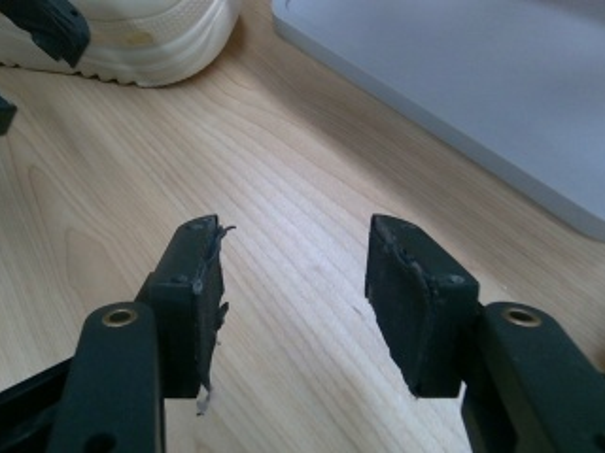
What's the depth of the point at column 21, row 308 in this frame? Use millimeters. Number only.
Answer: 184
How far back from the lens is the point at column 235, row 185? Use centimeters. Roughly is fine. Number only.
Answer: 21
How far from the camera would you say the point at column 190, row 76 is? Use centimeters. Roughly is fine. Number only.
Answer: 25
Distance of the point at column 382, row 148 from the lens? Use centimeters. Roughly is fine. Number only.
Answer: 21
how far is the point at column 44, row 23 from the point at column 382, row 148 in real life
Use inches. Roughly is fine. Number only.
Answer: 6
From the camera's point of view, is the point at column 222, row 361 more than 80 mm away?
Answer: yes
